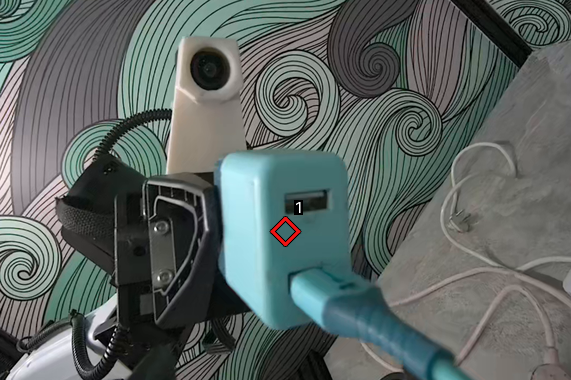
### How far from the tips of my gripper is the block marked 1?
33 millimetres

